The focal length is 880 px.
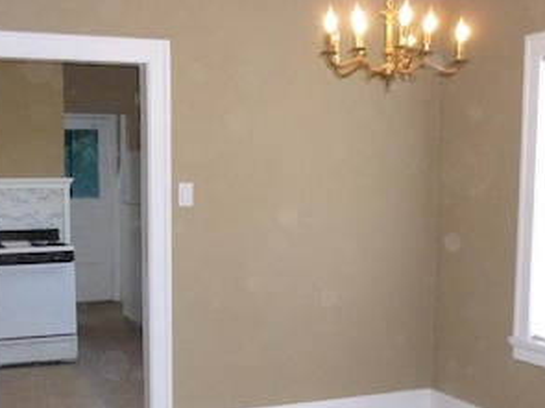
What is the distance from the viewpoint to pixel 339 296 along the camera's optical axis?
17.1 ft

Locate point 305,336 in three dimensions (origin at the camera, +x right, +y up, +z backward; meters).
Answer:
(0.19, -0.78, -5.11)

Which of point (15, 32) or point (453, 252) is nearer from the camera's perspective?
point (15, 32)

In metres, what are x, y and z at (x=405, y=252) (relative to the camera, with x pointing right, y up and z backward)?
(0.80, -0.29, -5.37)

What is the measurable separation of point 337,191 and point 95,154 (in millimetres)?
5218

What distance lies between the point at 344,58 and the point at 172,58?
1007 millimetres

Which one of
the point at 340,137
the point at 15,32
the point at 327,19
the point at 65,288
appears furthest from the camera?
the point at 65,288

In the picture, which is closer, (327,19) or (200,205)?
(327,19)

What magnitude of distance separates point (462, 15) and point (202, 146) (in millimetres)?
1691

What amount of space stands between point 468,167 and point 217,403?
1.98 m

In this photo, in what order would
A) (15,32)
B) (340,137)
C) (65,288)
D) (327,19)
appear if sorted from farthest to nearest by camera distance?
(65,288) → (340,137) → (15,32) → (327,19)

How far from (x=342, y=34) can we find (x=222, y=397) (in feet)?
7.22

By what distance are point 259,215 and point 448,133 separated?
4.17 ft

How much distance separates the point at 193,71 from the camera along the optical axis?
4.78m

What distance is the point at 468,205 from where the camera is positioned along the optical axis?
5.17 metres

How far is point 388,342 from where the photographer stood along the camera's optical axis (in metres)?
5.35

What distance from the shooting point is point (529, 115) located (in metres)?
4.68

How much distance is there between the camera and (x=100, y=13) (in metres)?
4.57

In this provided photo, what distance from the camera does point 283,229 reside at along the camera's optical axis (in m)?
5.04

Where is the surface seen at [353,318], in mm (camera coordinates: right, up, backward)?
(484, -684, -5242)

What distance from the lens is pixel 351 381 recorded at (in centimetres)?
525

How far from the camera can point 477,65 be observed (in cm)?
509

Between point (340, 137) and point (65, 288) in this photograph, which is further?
point (65, 288)
